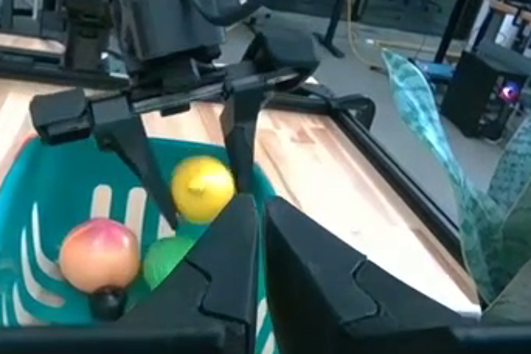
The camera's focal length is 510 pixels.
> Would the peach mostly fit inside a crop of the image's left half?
yes
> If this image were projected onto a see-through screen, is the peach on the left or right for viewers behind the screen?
right
